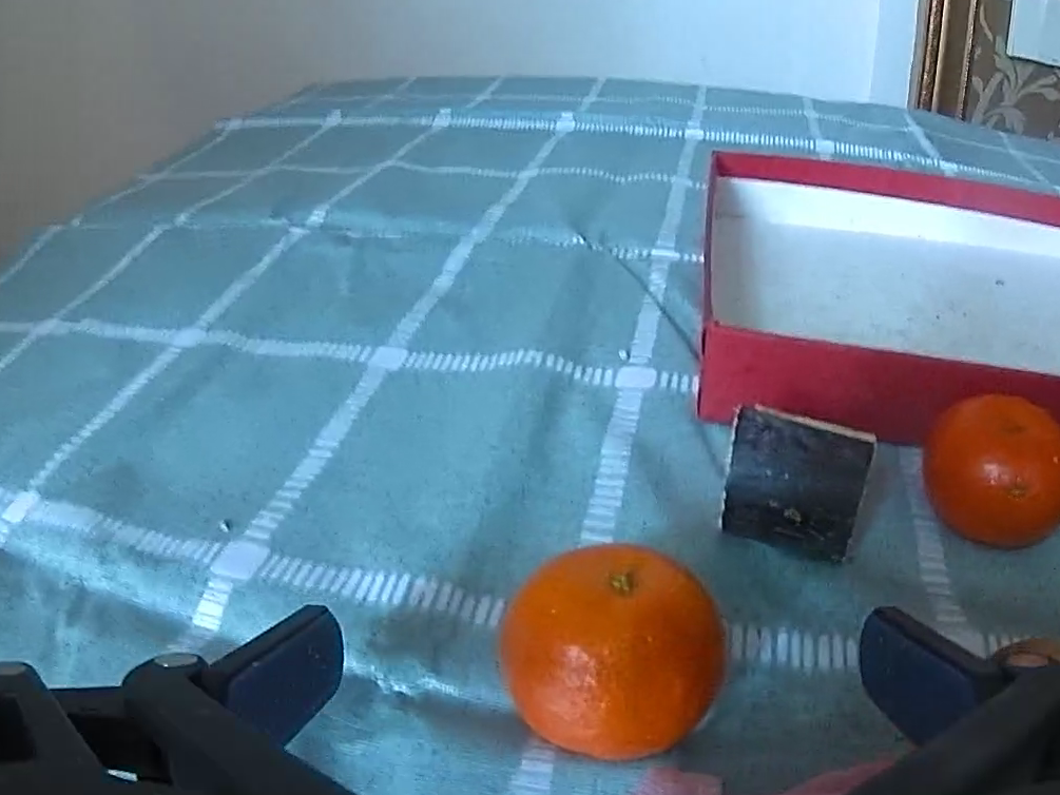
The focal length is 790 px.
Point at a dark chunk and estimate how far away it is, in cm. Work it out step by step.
Position in the image: (798, 481)
Opposite edges: (728, 469), (860, 502)
Apparent size = sqrt((860 - 728)^2 + (502 - 469)^2) = 136 px
Physical size: about 3.2 cm
Depth = focal length * physical size / apparent size = 790 * 3.2 / 136 = 18.6 cm
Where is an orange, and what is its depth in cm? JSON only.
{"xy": [614, 651], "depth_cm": 13.1}
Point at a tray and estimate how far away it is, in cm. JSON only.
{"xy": [1025, 383], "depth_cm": 20.6}
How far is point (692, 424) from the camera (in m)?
0.239
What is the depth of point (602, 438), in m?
0.232
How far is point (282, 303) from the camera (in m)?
0.299
